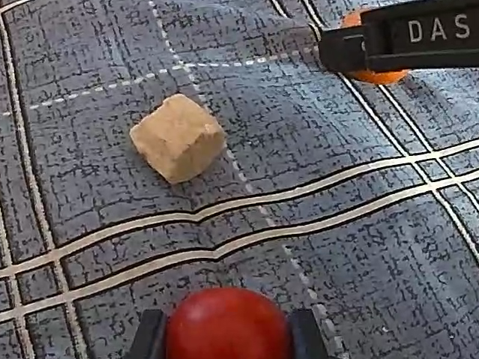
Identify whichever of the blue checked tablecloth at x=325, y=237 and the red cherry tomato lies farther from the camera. The blue checked tablecloth
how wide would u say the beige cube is 2.6 cm
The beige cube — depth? 14.7 cm
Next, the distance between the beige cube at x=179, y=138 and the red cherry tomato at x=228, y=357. 7.4 cm
